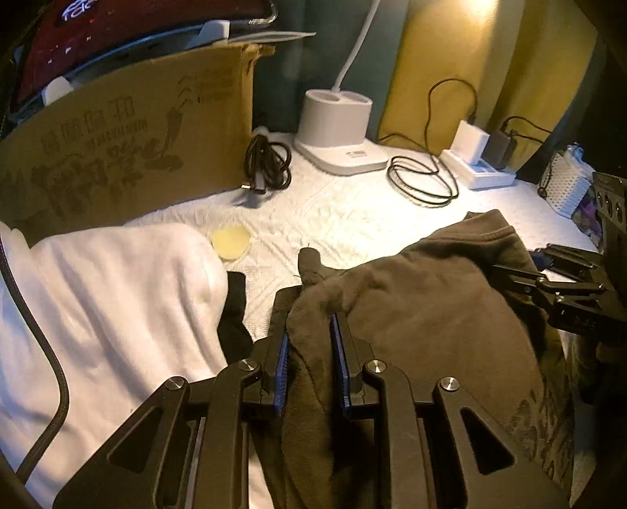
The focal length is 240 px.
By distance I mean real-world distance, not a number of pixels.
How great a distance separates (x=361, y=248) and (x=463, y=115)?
0.917 ft

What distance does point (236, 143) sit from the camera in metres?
0.171

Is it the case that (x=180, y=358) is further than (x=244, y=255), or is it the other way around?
(x=244, y=255)

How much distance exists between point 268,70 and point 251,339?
273mm

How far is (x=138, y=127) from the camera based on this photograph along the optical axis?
11.8 centimetres

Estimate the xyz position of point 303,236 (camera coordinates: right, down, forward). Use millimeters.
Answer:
(-6, -17, 182)

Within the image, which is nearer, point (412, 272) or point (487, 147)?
point (412, 272)

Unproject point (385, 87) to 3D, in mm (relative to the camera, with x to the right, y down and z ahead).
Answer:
(97, -224, 245)

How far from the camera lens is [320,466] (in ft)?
0.237

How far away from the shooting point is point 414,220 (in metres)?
0.216

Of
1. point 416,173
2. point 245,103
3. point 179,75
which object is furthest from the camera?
point 416,173

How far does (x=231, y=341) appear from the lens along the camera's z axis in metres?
0.116

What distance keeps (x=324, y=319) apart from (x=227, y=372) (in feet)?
0.172

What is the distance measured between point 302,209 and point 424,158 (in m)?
0.241

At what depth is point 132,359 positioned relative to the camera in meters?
0.082

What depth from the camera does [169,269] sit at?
107mm

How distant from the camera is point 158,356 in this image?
3.44 inches

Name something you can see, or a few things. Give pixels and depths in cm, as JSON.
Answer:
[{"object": "black sock", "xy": [234, 313], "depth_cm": 13.1}, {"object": "white towel", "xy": [109, 297], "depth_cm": 8.8}, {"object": "cardboard box", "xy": [129, 144], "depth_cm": 12.3}, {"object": "olive-brown shirt", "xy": [423, 297], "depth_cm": 14.3}]
